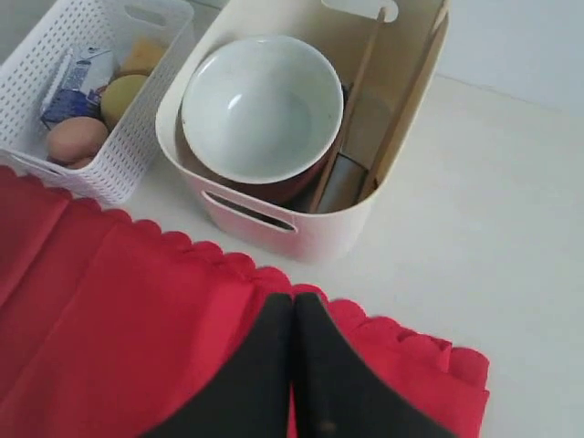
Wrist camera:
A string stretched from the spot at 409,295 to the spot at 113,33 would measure 450 millimeters.
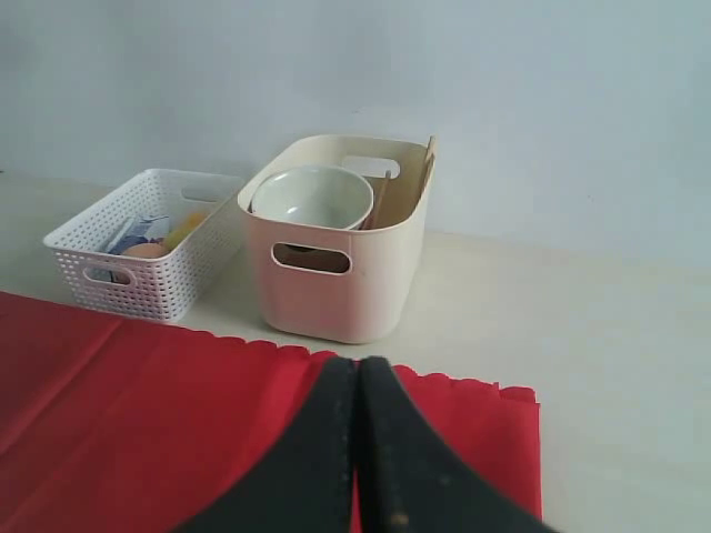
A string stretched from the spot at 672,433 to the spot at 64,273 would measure 611 millimeters.
